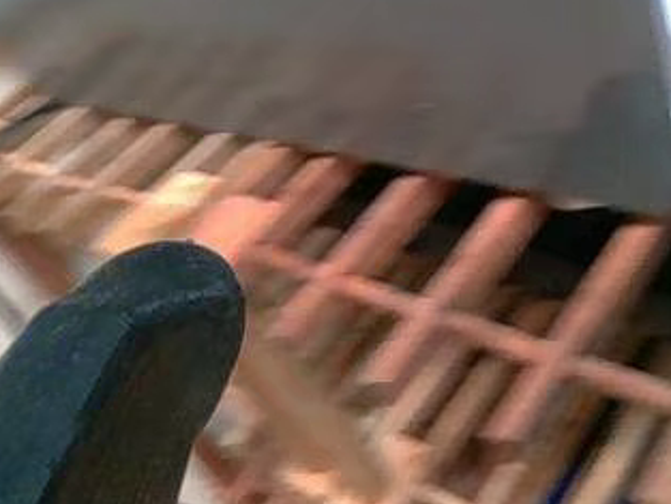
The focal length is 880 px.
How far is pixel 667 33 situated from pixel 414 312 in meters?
0.123

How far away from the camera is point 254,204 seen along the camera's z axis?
365 mm

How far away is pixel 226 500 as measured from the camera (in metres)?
0.766

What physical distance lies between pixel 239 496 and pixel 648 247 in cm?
56.6

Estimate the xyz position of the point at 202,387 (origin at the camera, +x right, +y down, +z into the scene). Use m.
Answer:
(-0.014, 0.014, 0.094)

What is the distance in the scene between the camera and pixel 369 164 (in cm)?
36.2

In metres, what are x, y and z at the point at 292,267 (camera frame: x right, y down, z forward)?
(-0.016, 0.006, 0.341)

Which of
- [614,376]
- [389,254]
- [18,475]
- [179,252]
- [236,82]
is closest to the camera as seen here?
[18,475]

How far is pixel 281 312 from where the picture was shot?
342 millimetres

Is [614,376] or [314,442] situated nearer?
[614,376]

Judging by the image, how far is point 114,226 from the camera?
0.404 meters

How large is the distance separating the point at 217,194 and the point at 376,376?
0.132 metres

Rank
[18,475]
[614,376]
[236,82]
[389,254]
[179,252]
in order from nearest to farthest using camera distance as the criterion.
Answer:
[18,475] → [179,252] → [614,376] → [389,254] → [236,82]

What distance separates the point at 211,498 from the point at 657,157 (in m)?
0.597

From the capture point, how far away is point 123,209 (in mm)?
430

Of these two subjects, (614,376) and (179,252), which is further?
(614,376)

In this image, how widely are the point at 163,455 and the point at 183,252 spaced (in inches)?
0.92

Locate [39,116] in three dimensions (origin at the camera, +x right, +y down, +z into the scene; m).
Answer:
(-0.174, -0.080, 0.529)

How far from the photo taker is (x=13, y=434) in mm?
65

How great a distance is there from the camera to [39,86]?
0.549 meters

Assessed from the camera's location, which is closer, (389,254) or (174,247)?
(174,247)

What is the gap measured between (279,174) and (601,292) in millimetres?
167

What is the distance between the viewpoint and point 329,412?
0.405 m
